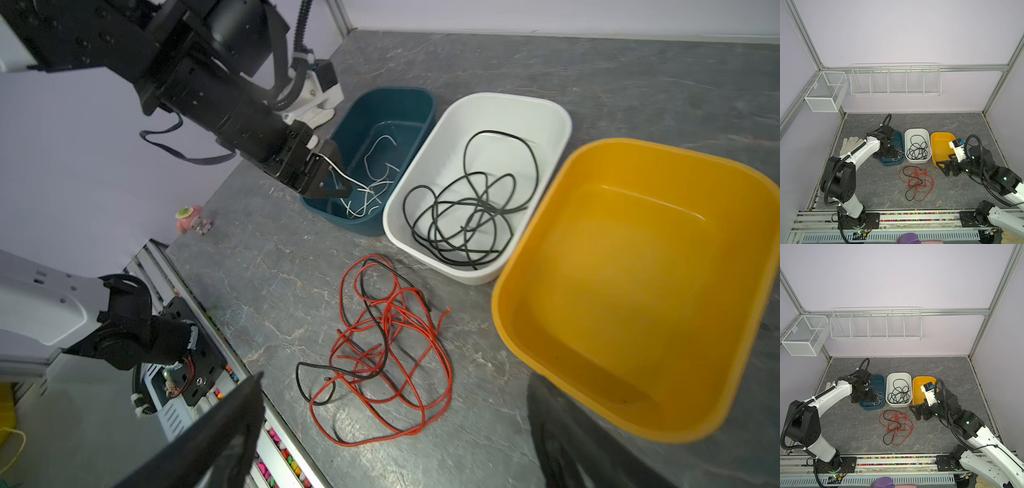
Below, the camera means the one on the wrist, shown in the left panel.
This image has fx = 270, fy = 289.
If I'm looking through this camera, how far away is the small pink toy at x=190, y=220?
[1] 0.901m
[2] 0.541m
[2]
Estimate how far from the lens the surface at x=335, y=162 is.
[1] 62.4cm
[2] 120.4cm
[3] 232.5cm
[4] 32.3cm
[4]
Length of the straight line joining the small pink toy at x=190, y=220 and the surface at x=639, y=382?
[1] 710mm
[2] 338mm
[1]
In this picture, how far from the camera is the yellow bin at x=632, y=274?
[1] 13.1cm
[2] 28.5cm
[2]
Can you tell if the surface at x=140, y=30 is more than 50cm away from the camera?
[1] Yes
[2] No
[2]
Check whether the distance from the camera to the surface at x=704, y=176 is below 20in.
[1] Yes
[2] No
[1]
